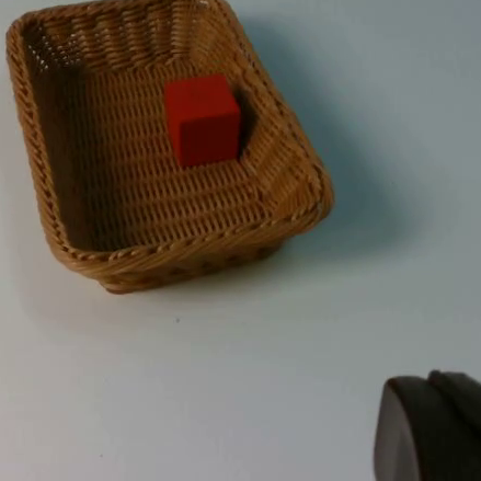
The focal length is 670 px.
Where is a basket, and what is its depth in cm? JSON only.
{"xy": [184, 267], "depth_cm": 48.4}
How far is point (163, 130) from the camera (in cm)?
58.8
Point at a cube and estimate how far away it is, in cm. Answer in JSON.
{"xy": [203, 119], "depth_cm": 52.8}
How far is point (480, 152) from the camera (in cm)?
57.0
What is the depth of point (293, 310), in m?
0.479
